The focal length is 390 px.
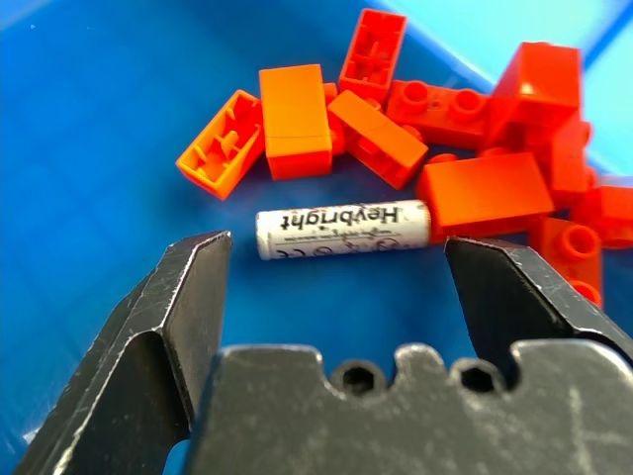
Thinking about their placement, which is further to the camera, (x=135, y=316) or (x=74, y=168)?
(x=74, y=168)

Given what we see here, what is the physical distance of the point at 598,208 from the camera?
0.354 ft

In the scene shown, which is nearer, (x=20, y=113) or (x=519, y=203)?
(x=519, y=203)

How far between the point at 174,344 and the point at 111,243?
73 mm

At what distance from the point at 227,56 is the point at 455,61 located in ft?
0.285

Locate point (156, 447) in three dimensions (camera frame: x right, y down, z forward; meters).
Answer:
(-0.025, 0.034, 0.062)

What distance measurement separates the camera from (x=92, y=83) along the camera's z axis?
14.5cm

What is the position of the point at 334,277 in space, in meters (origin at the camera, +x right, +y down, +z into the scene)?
(0.007, 0.012, 0.119)

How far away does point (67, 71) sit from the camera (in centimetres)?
14.7

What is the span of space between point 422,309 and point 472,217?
1.20 inches

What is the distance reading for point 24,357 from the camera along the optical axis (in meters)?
0.112

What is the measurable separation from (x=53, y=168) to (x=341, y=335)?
11.2 cm

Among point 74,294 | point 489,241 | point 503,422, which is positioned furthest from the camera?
point 74,294

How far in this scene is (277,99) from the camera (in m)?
0.124

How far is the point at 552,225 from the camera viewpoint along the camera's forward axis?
0.108 meters

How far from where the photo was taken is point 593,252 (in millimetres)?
103

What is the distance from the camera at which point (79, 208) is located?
0.416ft
